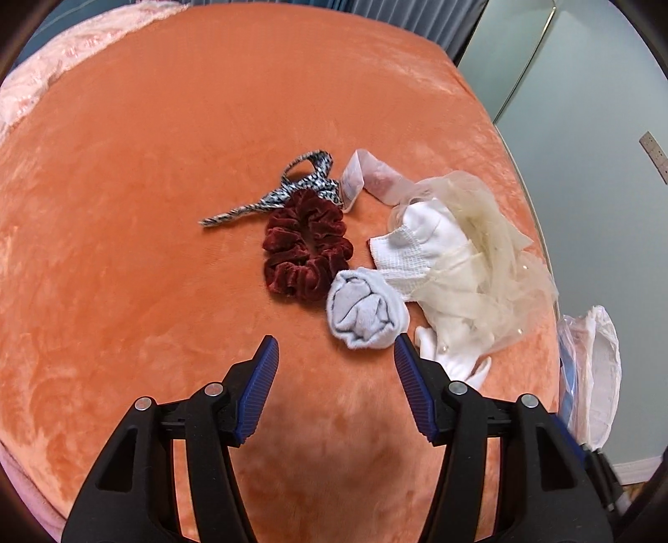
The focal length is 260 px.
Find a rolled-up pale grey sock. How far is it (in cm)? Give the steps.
Pixel: (365, 311)
Edge pixels: (325, 308), (406, 308)
Size in the image = 406 − 325 = 81 px
Actual size ≈ 5.2 cm
Depth = focal length × actual size / size in the image = 260 × 5.2 / 81 = 16.7 cm
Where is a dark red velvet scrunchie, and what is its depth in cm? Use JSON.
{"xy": [307, 255], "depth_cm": 19.2}
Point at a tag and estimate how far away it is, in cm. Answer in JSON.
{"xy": [368, 176], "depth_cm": 23.6}
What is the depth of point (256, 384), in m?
0.08
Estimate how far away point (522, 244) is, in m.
0.18
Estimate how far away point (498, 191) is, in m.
0.32
